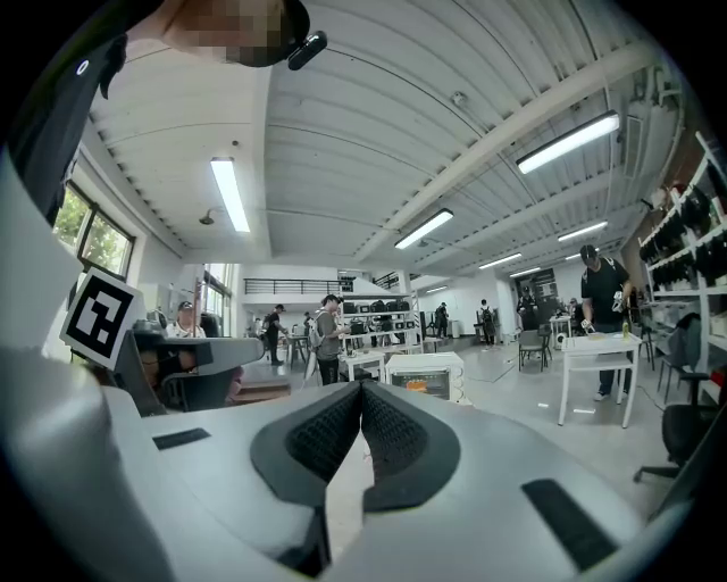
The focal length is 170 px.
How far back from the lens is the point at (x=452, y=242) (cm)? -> 367.3 cm
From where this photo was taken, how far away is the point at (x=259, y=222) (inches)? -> 79.1 in
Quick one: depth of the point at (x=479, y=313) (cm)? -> 467.6 cm
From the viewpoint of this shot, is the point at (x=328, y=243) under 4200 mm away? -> yes
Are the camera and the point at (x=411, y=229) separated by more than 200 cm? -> yes
